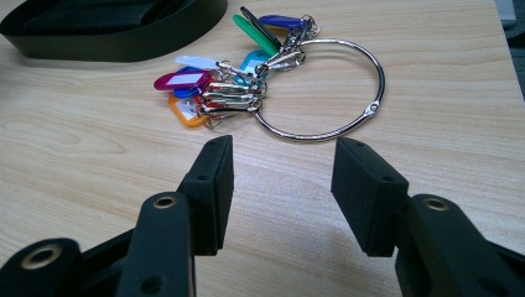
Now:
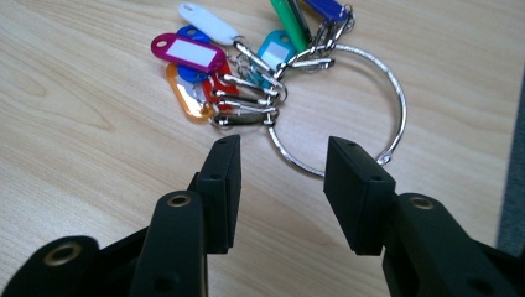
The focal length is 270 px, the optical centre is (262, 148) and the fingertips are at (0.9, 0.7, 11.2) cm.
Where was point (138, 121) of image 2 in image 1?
[146, 141]
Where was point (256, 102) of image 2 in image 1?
[240, 97]
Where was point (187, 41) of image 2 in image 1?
[181, 74]
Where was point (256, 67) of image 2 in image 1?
[236, 74]
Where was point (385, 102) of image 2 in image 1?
[364, 71]
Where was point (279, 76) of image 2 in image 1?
[258, 75]
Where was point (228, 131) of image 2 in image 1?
[220, 129]
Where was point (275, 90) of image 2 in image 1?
[255, 85]
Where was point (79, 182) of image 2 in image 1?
[97, 196]
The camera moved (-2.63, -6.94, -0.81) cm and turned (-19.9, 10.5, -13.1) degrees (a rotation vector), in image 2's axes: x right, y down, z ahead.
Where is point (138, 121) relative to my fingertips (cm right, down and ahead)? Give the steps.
In image 1: (146, 141)
Lens distortion: small
Without the rotation = (146, 141) rotated by (19.9, -10.5, 13.1) degrees = (84, -3)
Parallax in y = -3 - 121 = -124 px
Pixels from centre = -3 - 148 = -151 px
Depth = (focal length × move down - pixels from centre × move ahead) / parallax = (270 × (-6.94) - (-151) × (-0.81)) / (-124) = (-1873.8 - 122.31) / (-124) = -1996.11 / (-124) = 16.1 cm
Right of the camera = (x - centre x) × depth / focal length = (138 - 262) × 16.1 / 270 = -7.4 cm
Down from the camera = (y - centre y) × depth / focal length = (121 - 148) × 16.1 / 270 = -1.6 cm
From the fingertips = (right, down, depth) - fingertips = (-7.4, -1.6, 16.1) - (0.9, 0.7, 11.2) = (-8.3, -2.3, 4.9) cm
Would the fingertips close on that exact spot? no
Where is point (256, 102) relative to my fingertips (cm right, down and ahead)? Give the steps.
In image 1: (240, 97)
Lens distortion: small
Without the rotation = (240, 97) rotated by (19.9, -10.5, 13.1) degrees = (208, -26)
Parallax in y = -26 - 102 = -128 px
Pixels from centre = -26 - 148 = -174 px
Depth = (focal length × move down - pixels from centre × move ahead) / parallax = (270 × (-6.94) - (-174) × (-0.81)) / (-128) = (-1873.8 - 140.94) / (-128) = -2014.74 / (-128) = 15.7 cm
Right of the camera = (x - centre x) × depth / focal length = (256 - 262) × 15.7 / 270 = -0.3 cm
Down from the camera = (y - centre y) × depth / focal length = (102 - 148) × 15.7 / 270 = -2.7 cm
From the fingertips = (right, down, depth) - fingertips = (-0.3, -2.7, 15.7) - (0.9, 0.7, 11.2) = (-1.2, -3.4, 4.5) cm
Would the fingertips close on that exact spot? no
